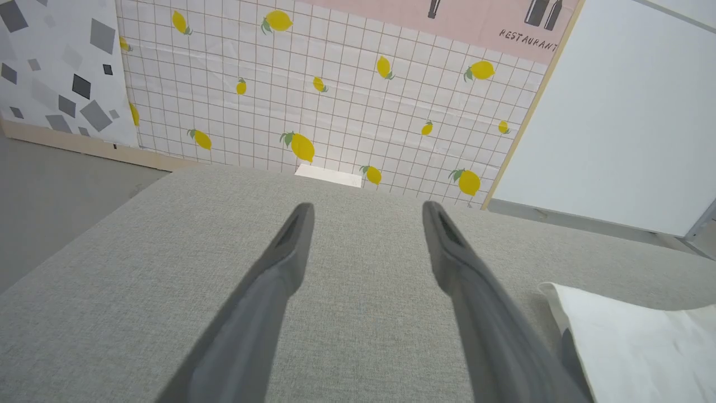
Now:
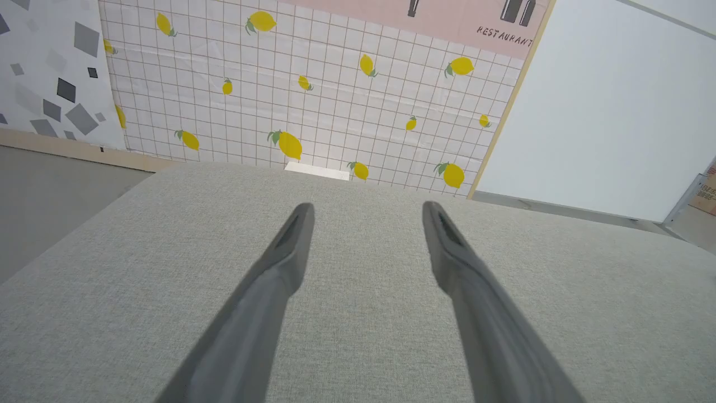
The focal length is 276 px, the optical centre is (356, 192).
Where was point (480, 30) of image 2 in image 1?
[502, 33]
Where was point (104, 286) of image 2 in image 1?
[106, 303]
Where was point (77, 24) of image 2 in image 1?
[94, 21]
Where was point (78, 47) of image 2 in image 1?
[94, 44]
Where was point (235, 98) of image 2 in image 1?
[249, 98]
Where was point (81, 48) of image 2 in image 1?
[97, 45]
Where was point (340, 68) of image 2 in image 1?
[356, 70]
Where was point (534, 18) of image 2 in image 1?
[560, 21]
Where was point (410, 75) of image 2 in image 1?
[428, 79]
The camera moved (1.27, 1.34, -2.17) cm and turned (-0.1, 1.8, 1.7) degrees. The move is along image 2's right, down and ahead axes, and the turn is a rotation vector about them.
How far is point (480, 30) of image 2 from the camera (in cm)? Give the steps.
Match in image 1: (502, 33)
Lens distortion: small
With the camera's turn undone = (502, 33) rotated by (0.1, -1.8, -1.7) degrees = (487, 31)
Shift in x = 487 − 480 = 7 px, too small to triangulate
Estimated depth ≈ 78.5 cm
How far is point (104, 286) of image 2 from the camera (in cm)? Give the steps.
Match in image 1: (106, 303)
Lens distortion: too large to triangulate
Estimated depth ≈ 22.4 cm
